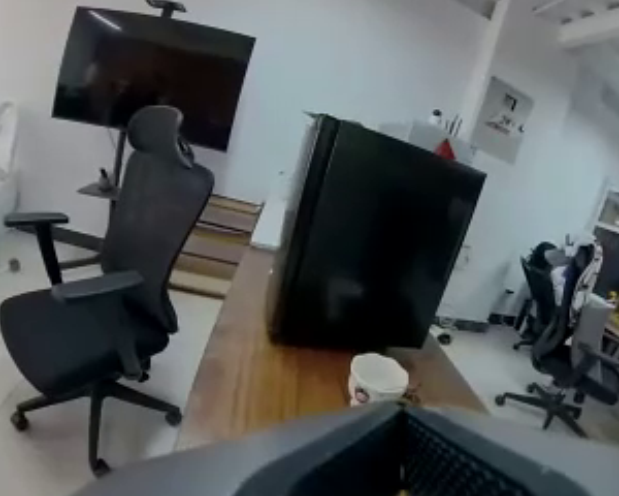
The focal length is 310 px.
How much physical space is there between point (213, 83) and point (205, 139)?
1.075 ft

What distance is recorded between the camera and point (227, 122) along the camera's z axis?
1.817m

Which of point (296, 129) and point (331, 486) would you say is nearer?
point (331, 486)

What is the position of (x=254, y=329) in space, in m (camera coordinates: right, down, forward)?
(-0.128, 0.185, 0.716)

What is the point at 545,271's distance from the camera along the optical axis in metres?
2.019

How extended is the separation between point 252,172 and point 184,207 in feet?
4.223

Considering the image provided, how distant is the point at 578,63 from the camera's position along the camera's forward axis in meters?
1.877

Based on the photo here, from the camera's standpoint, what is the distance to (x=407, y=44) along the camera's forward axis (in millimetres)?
2005

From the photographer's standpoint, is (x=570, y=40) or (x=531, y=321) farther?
(x=531, y=321)

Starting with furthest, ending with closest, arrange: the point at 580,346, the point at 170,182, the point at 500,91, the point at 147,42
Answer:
the point at 500,91, the point at 147,42, the point at 580,346, the point at 170,182

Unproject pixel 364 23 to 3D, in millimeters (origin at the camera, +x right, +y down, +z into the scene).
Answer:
(318, -1624, 1957)

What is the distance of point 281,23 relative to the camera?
6.369ft

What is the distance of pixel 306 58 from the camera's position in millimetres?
2020

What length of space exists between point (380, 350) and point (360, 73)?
6.631 feet

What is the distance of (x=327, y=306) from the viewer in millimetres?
657

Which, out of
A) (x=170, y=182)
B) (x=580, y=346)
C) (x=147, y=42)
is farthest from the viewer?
(x=147, y=42)

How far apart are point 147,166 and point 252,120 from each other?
1.200 meters

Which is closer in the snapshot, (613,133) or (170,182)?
(170,182)

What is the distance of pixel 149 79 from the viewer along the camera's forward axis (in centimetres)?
170.7

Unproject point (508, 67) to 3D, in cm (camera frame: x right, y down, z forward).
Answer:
(146.9, -144.7, 189.1)

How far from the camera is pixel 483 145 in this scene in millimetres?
2062

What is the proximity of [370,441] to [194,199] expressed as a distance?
3.325 feet

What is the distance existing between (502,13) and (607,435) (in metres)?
3.275
